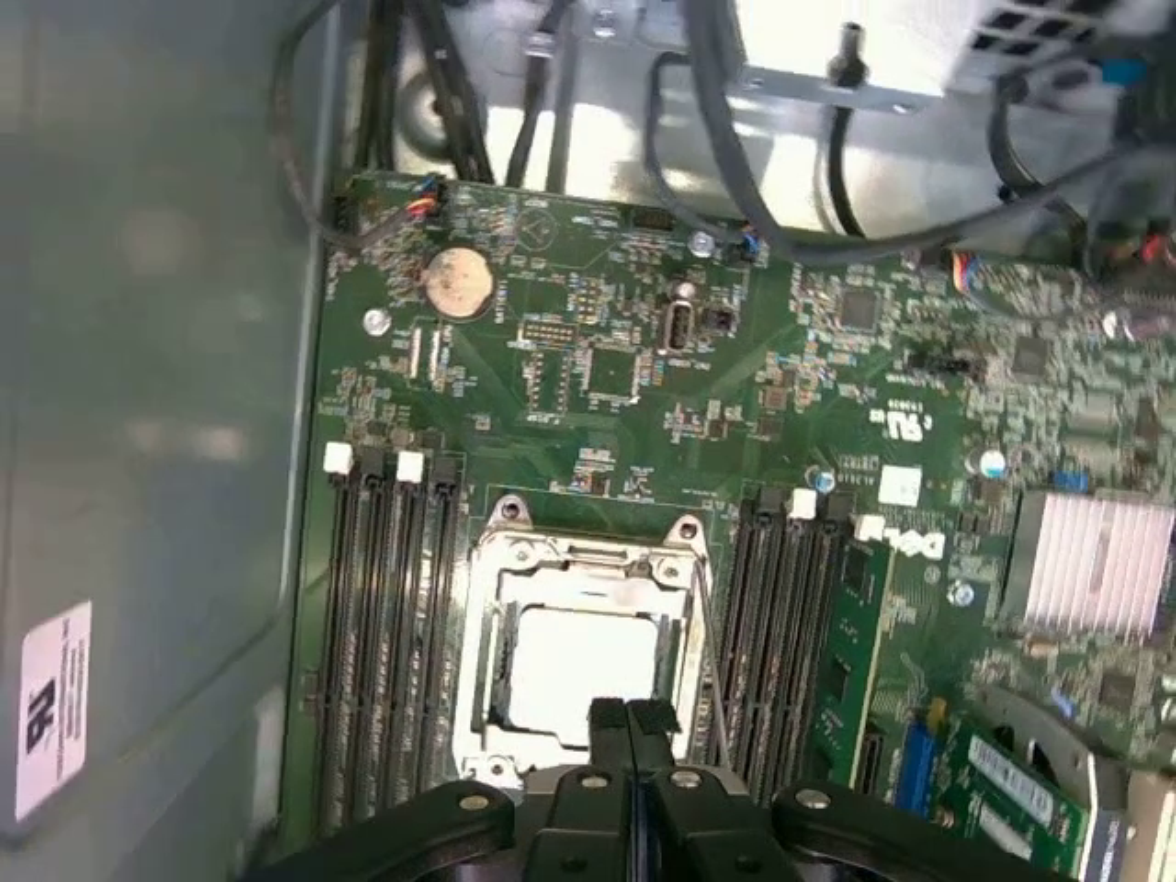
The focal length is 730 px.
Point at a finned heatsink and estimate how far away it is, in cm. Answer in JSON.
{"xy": [1088, 570], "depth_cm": 23.0}
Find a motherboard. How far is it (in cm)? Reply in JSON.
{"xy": [634, 458], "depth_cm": 22.9}
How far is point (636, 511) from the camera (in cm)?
23.1
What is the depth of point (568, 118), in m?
0.231
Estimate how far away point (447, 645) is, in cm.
23.1
